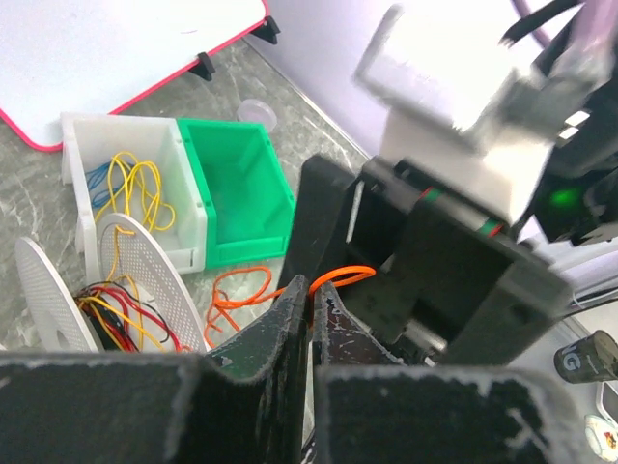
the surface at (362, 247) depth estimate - 0.186 m
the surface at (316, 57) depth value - 0.801 m
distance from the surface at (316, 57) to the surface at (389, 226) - 0.714 m
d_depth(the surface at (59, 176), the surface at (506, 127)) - 0.366 m
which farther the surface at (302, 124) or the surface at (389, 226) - The surface at (302, 124)
